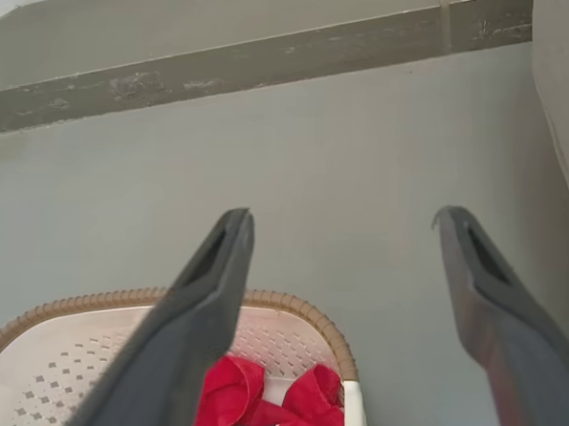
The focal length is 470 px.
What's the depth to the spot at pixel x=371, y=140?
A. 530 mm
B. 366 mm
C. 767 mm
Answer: A
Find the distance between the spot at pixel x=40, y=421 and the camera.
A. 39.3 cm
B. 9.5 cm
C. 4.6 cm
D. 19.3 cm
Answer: A
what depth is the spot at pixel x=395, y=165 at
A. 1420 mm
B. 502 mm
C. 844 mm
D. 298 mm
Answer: B
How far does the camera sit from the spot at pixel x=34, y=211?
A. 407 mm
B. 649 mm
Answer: B
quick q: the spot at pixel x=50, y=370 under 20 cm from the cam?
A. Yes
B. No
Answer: B
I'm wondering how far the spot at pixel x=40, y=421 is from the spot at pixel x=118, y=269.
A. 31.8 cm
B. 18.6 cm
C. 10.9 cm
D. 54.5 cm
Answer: B
